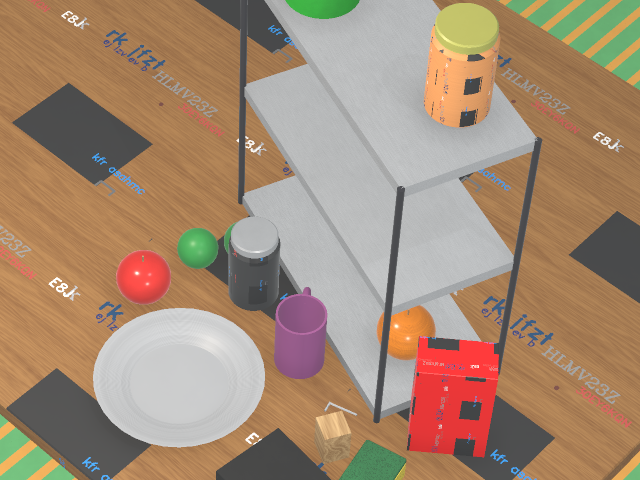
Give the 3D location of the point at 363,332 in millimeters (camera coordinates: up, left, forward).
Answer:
(-124, -58, 2743)

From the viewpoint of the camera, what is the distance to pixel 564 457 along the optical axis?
264.7 centimetres

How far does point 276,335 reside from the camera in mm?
2674

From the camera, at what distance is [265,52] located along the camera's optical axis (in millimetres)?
3099

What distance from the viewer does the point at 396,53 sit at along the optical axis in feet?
8.066

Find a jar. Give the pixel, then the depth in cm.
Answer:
[462,65], 229.8 cm

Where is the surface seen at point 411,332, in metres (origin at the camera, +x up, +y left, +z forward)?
(-0.121, -0.119, 2.664)

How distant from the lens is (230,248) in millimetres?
2708

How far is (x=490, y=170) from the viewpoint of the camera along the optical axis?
9.719 ft

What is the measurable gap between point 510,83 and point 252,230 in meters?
0.575

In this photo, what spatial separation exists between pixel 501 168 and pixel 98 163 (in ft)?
1.914

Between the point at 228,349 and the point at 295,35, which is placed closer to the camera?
the point at 295,35

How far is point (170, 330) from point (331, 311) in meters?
0.219

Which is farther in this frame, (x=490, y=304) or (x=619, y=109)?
(x=619, y=109)

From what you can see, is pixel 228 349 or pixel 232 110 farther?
pixel 232 110

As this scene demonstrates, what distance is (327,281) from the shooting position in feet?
9.176

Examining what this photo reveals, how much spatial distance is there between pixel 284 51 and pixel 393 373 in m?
0.631

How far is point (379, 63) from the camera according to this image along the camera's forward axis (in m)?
2.446
